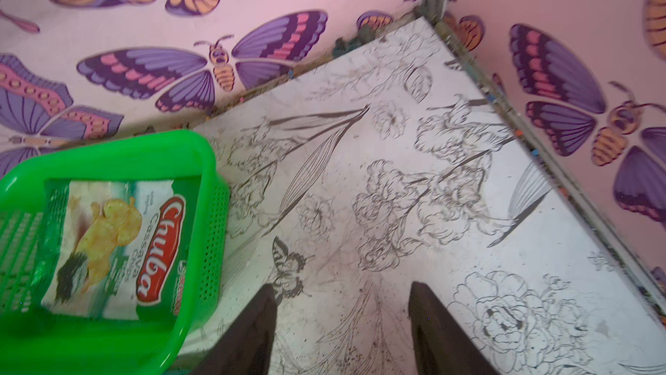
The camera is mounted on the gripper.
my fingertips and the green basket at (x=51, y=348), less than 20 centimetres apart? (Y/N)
N

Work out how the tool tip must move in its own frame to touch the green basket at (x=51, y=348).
33.8 centimetres left, 22.4 centimetres down, 9.9 centimetres forward

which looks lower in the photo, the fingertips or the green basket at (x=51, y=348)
the green basket at (x=51, y=348)

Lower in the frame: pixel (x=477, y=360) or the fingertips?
pixel (x=477, y=360)

